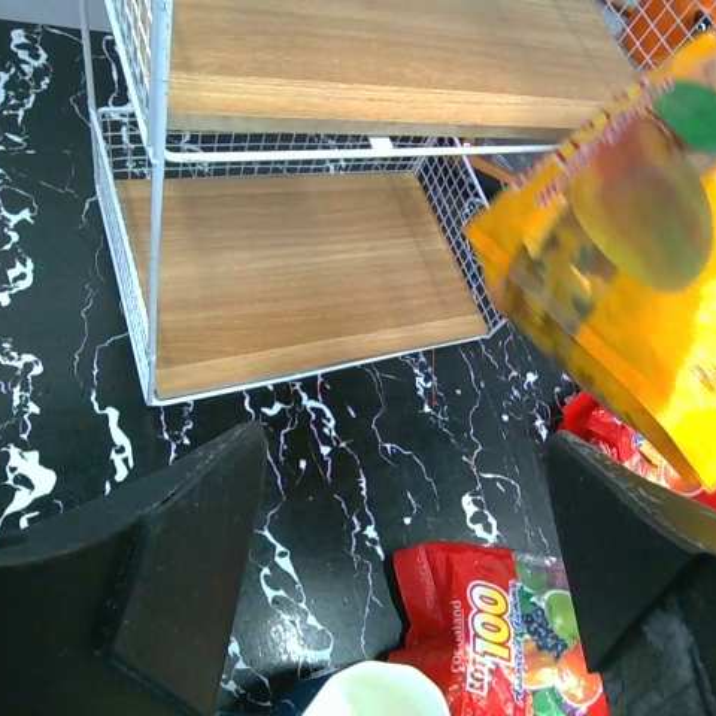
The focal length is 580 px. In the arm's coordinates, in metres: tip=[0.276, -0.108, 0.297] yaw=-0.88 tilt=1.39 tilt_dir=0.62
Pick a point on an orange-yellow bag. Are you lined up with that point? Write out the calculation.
Orange-yellow bag: at (692, 254)
Where the gripper would land, going straight down: (246, 588)
Gap right in the image ≈ 0.087 m
Gap up in the image ≈ 0.067 m
Image right, in the arm's axes = (cos(yaw), sin(yaw)) = (cos(-0.88), sin(-0.88)) = (0.637, -0.771)
Image up, in the arm's axes = (-sin(yaw), cos(yaw)) = (0.771, 0.637)
Move = gap right · image right + gap up · image up = 0.087 · (0.637, -0.771) + 0.067 · (0.771, 0.637) = (0.107, -0.024) m
New position = tip + move = (0.276, -0.108) + (0.107, -0.024) = (0.383, -0.132) m
Distance to move = √(0.107² + (-0.024)²) = 0.110 m
Lined up (within 0.02 m)? 0.110 ≥ 0.02, so no
